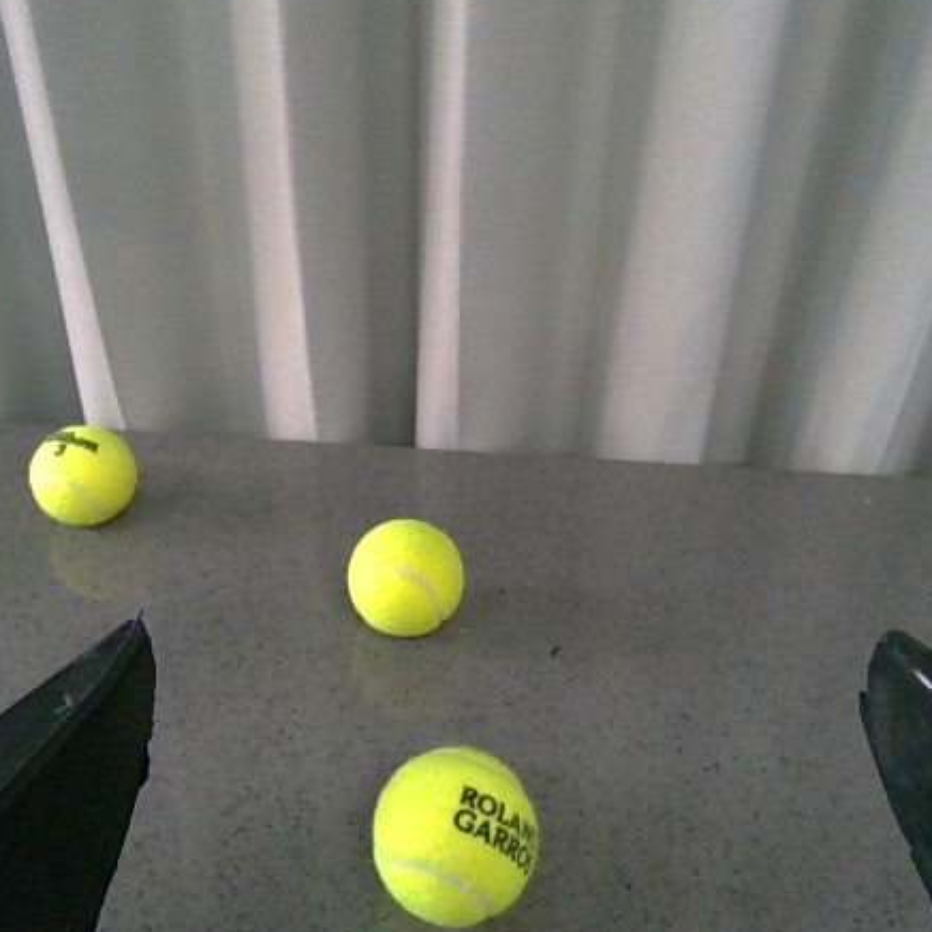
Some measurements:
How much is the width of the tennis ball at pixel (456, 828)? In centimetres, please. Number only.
7

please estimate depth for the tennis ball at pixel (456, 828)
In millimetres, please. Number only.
328

